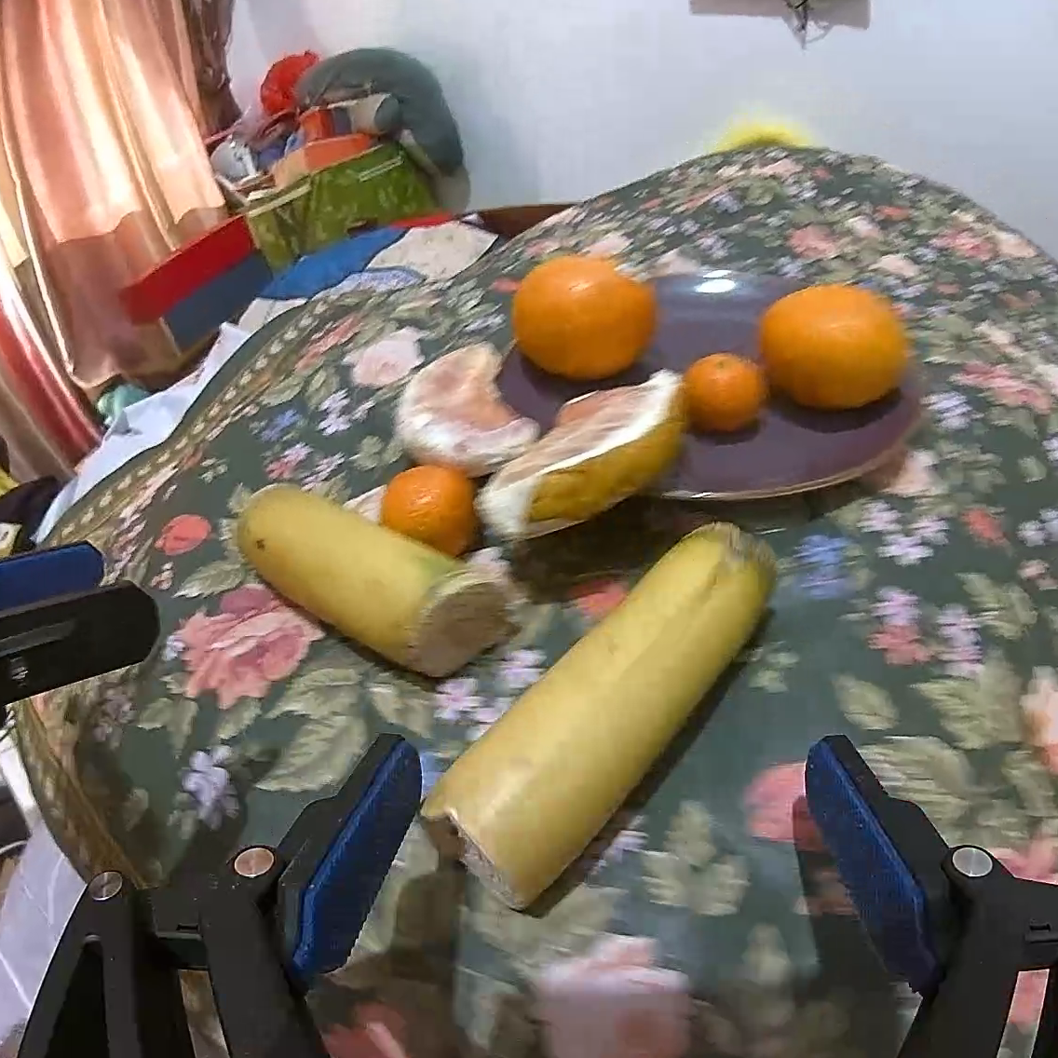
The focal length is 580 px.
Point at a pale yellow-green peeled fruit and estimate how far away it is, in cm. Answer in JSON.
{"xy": [522, 802], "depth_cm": 10.8}
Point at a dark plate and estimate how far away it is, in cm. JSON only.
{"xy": [796, 449], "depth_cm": 21.3}
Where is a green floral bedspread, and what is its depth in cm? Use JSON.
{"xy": [1019, 621], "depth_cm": 15.8}
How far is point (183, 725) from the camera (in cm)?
14.9
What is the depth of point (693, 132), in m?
1.071
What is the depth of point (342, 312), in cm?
36.0
